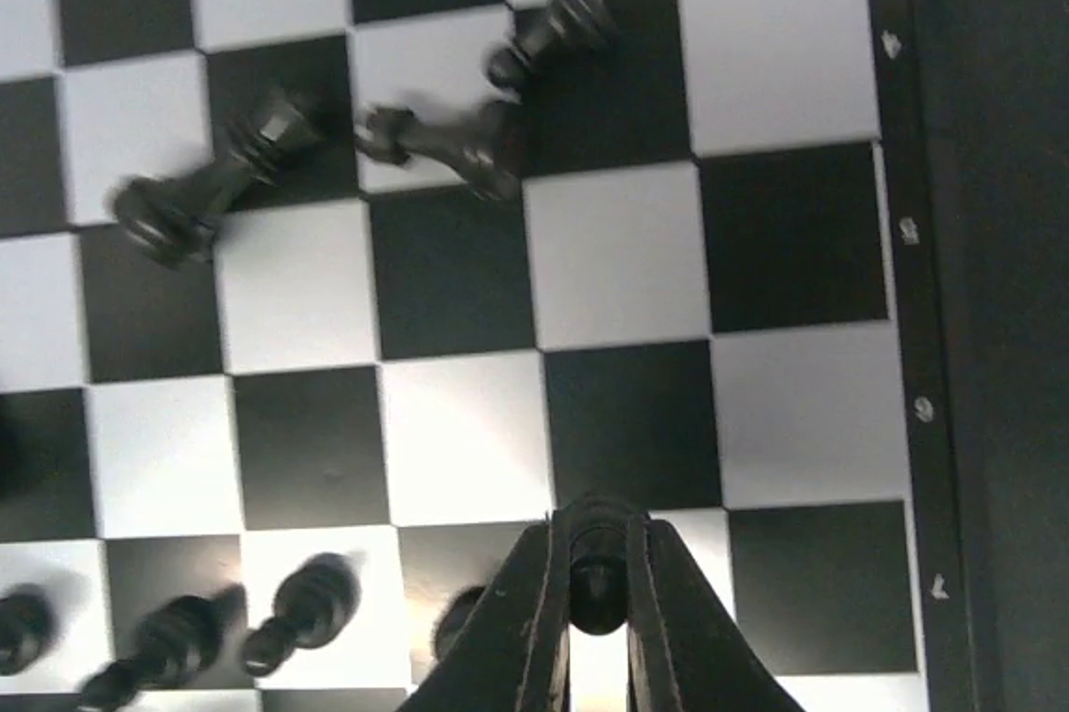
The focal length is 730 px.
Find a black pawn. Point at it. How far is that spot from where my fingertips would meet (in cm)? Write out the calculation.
Where the fingertips would meet: pixel (596, 561), depth ≈ 9.6 cm
Black pawn: pixel (314, 602), depth ≈ 13.4 cm
Ahead = object depth − fingertip depth = 13.4 − 9.6 = 3.8 cm
Right of the fingertips ≈ -5.1 cm
Down from the fingertips ≈ 2.1 cm
Distance = √(ahead² + right² + down²) = √(3.8² + (-5.1)² + 2.1²) = 6.7 cm
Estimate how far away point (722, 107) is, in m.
0.132
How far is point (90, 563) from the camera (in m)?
0.148
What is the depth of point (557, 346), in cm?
13.6
